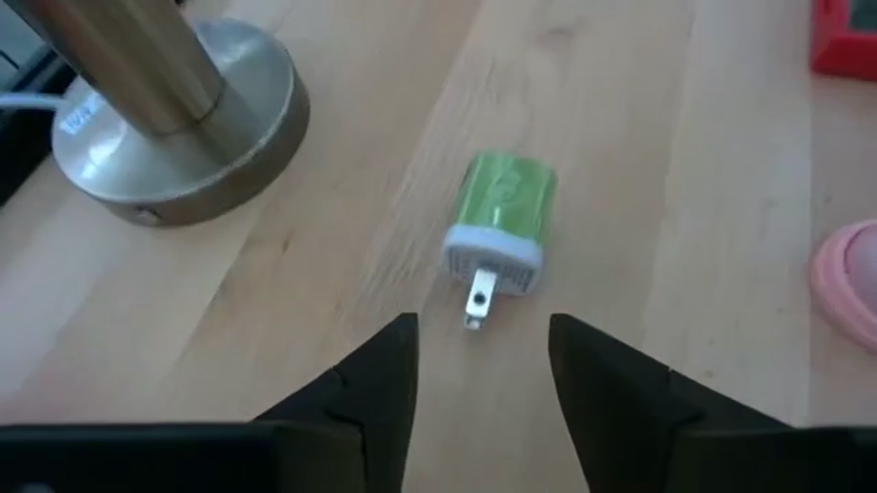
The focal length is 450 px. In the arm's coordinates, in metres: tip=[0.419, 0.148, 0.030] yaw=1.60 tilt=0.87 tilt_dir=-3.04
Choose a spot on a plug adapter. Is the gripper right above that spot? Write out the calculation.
Plug adapter: pixel (502, 226)
Going straight down, the gripper lands at: (484, 362)
Gap right in the image ≈ 0.006 m
Gap up in the image ≈ 0.029 m
Image right, in the arm's axes = (cos(yaw), sin(yaw)) = (cos(1.60), sin(1.60)) = (-0.029, 1.000)
Image up, in the arm's axes = (-sin(yaw), cos(yaw)) = (-1.000, -0.029)
Move = gap right × image right + gap up × image up = 0.006 × (-0.029, 1.000) + 0.029 × (-1.000, -0.029) = (-0.029, 0.005) m
Goal = tip + move = (0.419, 0.148) + (-0.029, 0.005) = (0.390, 0.153) m
Length of the move = √((-0.029)² + 0.005²) = 0.029 m
Lined up (within 0.02 m)? 0.029 ≥ 0.02, so no
